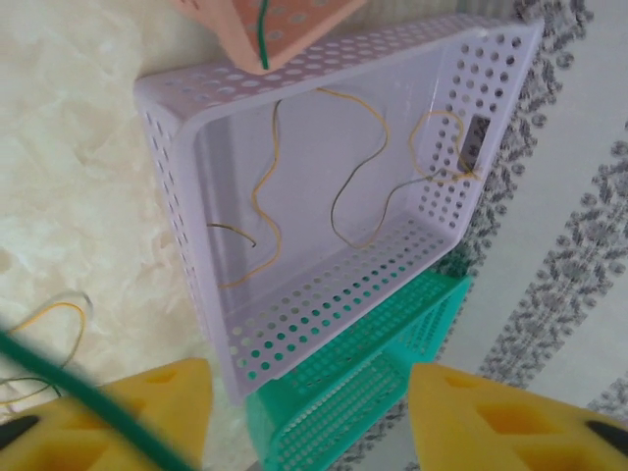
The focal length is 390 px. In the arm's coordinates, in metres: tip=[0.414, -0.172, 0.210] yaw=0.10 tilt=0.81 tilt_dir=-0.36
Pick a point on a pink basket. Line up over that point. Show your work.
Pink basket: at (294, 29)
Going straight down, the gripper lands at: (53, 110)
Gap right in the image ≈ 0.095 m
Gap up in the image ≈ 0.035 m
Image right, in the arm's axes = (cos(yaw), sin(yaw)) = (cos(0.10), sin(0.10)) = (0.995, 0.100)
Image up, in the arm's axes = (-sin(yaw), cos(yaw)) = (-0.100, 0.995)
Move = gap right × image right + gap up × image up = 0.095 × (0.995, 0.100) + 0.035 × (-0.100, 0.995) = (0.091, 0.044) m
New position = tip + move = (0.414, -0.172) + (0.091, 0.044) = (0.505, -0.128) m
Length of the move = √(0.091² + 0.044²) = 0.101 m
Lined up before the move (within 0.02 m)? 0.101 ≥ 0.02, so no
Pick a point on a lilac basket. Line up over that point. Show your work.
Lilac basket: at (186, 167)
Going straight down, the gripper lands at: (53, 110)
Gap right in the image ≈ 0.028 m
Gap up in the image ≈ -0.006 m
Image right, in the arm's axes = (cos(yaw), sin(yaw)) = (cos(0.10), sin(0.10)) = (0.995, 0.100)
Image up, in the arm's axes = (-sin(yaw), cos(yaw)) = (-0.100, 0.995)
Move = gap right × image right + gap up × image up = 0.028 × (0.995, 0.100) + (-0.006) × (-0.100, 0.995) = (0.028, -0.003) m
New position = tip + move = (0.414, -0.172) + (0.028, -0.003) = (0.442, -0.175) m
Length of the move = √(0.028² + (-0.003)²) = 0.028 m
Lined up before the move (within 0.02 m)? 0.028 ≥ 0.02, so no
